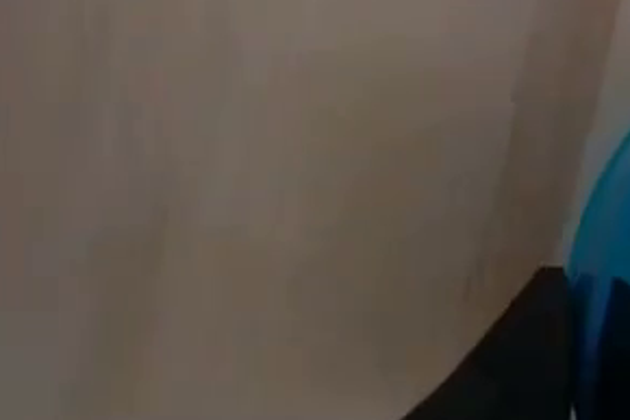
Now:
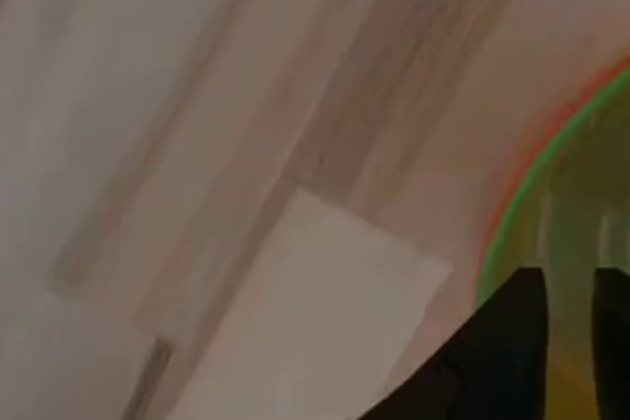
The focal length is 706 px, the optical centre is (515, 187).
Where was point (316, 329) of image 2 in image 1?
out of view
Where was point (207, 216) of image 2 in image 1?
out of view
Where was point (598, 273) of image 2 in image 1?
on the gripper
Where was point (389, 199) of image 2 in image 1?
out of view
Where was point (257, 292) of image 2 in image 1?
out of view
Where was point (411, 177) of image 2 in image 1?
out of view
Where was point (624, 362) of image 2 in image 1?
on the gripper
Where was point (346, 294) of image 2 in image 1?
out of view
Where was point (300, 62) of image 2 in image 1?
out of view
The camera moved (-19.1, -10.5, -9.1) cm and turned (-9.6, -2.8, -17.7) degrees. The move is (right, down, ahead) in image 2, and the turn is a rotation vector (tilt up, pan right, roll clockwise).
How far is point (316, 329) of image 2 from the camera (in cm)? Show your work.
Same point in image 1: out of view, so can't triangulate
Depth by eye ≈ 17.4 cm
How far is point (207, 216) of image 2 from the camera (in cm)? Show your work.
Same point in image 1: out of view, so can't triangulate
Depth by eye ≈ 16.3 cm
